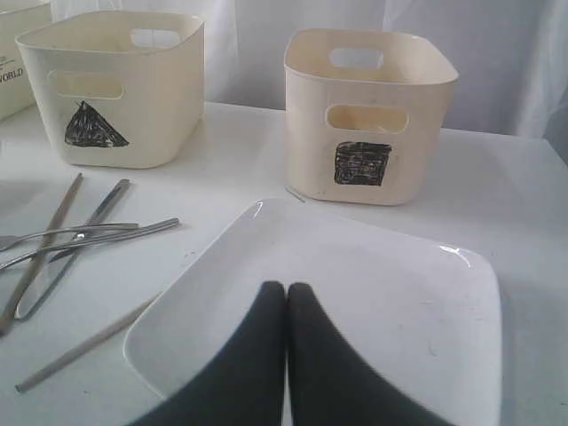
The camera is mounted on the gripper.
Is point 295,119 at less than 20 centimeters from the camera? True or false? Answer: False.
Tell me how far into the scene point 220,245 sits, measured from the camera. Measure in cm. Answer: 41 centimeters.
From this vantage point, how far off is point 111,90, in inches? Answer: 20 inches.
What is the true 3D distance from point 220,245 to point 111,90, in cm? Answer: 24 centimeters.
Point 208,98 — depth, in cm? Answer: 86 centimeters.
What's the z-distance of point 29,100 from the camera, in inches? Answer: 30 inches.
